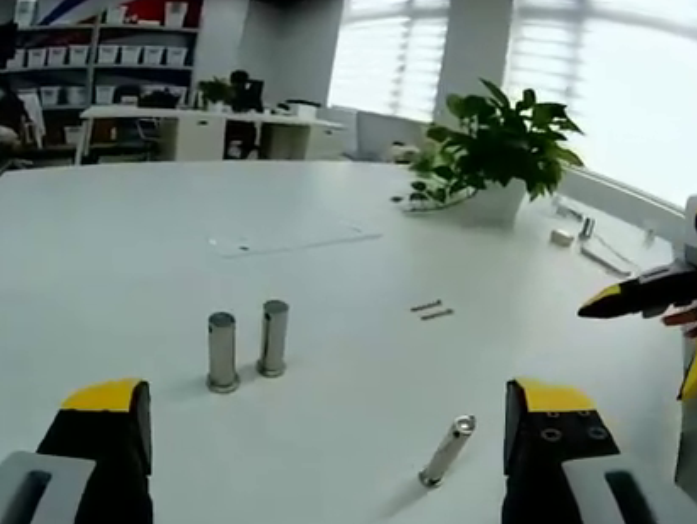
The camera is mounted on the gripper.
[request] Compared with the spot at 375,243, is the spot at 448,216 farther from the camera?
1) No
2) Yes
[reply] 2
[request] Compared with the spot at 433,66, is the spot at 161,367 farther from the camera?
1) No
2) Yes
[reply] 1
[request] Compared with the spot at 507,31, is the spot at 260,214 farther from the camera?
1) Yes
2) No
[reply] 2
